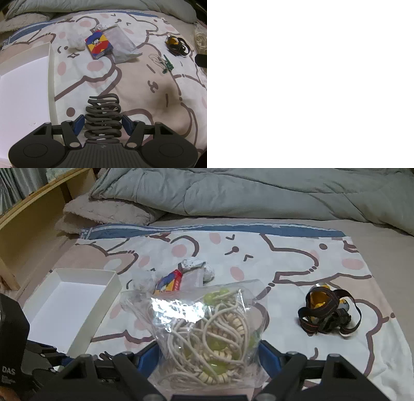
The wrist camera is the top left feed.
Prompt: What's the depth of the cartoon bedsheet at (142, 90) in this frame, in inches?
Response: 8.7 in

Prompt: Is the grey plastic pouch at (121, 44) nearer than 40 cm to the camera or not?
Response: Yes

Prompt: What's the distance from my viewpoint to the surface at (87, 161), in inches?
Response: 1.8 in

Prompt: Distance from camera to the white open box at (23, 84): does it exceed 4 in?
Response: Yes

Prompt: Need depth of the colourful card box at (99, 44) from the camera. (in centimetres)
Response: 24.9 cm

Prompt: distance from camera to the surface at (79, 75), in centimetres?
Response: 23.2 cm

